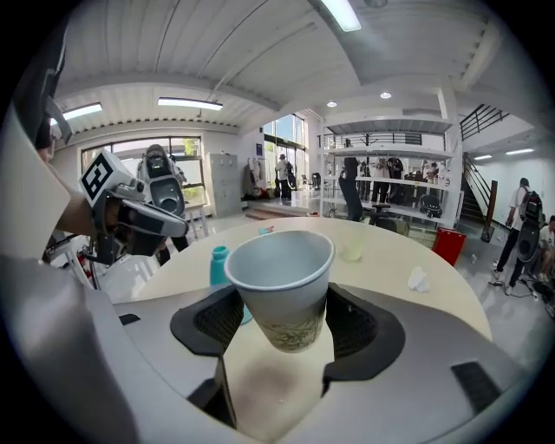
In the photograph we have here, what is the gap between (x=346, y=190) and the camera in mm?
1388

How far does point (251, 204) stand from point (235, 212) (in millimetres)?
672

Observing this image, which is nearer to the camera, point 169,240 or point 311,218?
point 311,218

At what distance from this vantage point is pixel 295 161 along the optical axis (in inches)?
242.30

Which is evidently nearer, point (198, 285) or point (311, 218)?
point (198, 285)

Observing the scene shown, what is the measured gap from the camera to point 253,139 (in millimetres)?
4447

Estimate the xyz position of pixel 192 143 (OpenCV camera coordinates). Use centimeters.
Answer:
(-274.8, -236.8, 319.0)

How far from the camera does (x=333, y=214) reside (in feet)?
7.564

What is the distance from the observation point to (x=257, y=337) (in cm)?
17.0

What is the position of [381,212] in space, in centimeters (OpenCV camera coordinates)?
(133.4, -12.0, 151.8)

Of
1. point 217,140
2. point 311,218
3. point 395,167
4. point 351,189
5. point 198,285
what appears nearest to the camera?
point 198,285

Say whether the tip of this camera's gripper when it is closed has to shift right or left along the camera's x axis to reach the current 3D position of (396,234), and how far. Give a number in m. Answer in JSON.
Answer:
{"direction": "right", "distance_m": 0.550}

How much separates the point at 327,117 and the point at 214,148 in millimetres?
6252

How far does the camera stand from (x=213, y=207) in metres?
3.689

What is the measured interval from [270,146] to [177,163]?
3.617 meters

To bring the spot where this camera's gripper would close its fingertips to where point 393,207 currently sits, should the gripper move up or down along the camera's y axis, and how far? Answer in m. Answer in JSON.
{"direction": "up", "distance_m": 0.240}

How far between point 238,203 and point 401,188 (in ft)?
14.005

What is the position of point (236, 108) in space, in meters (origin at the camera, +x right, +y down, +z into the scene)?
(-1.189, -2.864, 2.630)

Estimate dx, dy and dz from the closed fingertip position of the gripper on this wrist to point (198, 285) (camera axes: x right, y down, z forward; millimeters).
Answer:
(-208, 111, 172)

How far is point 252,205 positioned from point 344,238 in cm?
422.0

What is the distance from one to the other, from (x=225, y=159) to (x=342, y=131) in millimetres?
3142

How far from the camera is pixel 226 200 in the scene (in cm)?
381.9

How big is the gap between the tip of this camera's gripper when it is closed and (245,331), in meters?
0.165

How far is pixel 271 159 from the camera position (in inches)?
208.11

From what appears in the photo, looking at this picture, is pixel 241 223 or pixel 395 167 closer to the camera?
pixel 395 167

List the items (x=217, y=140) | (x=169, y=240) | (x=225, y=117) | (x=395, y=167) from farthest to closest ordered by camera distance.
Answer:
1. (x=217, y=140)
2. (x=225, y=117)
3. (x=169, y=240)
4. (x=395, y=167)

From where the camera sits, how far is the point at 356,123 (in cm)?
151.6
